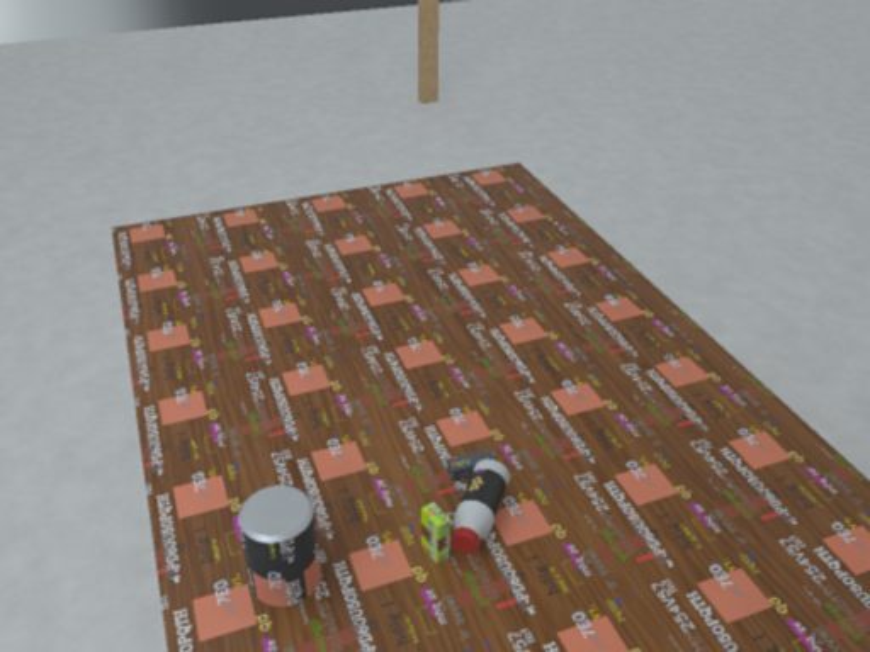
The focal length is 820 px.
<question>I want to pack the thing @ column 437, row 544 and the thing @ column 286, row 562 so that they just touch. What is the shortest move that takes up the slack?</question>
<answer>5 inches.</answer>
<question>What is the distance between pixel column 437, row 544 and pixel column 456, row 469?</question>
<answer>5 inches.</answer>
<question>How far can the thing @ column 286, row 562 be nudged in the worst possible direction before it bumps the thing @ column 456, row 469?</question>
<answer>8 inches.</answer>
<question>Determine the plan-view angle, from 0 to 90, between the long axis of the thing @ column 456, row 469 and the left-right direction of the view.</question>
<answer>17 degrees.</answer>
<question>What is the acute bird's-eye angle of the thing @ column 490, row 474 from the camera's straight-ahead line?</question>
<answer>19 degrees.</answer>
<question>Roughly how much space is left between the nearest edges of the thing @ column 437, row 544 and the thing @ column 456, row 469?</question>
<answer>4 inches.</answer>
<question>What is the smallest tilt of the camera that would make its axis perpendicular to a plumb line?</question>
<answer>36 degrees.</answer>
